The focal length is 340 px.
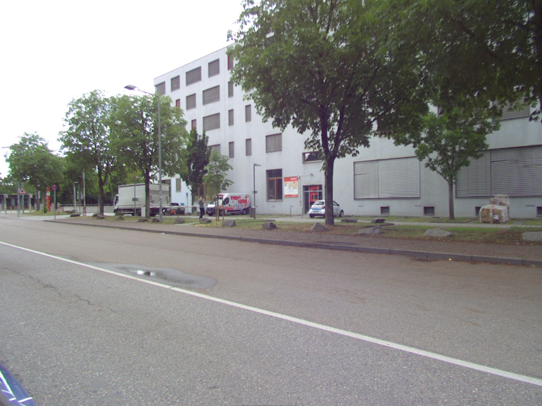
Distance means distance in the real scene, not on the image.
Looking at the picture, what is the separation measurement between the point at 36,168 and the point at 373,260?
43.8m

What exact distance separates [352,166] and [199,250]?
23.5m

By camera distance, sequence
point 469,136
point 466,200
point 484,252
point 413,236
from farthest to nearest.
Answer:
point 466,200 > point 469,136 > point 413,236 > point 484,252

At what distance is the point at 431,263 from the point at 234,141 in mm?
35456

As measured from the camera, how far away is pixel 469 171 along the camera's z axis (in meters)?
25.7

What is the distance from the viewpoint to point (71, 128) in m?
28.4

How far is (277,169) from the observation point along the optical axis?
37.2m

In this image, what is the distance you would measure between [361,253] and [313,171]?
24824 millimetres

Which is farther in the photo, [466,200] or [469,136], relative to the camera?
[466,200]

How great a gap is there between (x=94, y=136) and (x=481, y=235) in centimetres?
2838

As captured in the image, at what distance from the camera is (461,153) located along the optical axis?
2178cm

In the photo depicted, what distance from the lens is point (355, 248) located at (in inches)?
404

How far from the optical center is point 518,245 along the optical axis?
377 inches

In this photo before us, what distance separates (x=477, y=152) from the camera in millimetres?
23052

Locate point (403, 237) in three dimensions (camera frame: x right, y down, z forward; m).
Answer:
(4.64, 1.17, 11.94)

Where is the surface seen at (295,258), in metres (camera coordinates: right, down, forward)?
(0.66, 1.46, 9.27)

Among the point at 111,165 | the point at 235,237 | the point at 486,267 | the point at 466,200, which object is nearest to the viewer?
the point at 486,267

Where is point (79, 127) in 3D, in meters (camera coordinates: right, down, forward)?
(-16.21, -6.23, 28.40)

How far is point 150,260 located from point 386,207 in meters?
24.6

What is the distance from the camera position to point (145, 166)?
1010 inches

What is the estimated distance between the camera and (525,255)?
26.1 feet

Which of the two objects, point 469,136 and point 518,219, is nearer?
point 469,136

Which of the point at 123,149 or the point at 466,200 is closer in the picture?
the point at 123,149
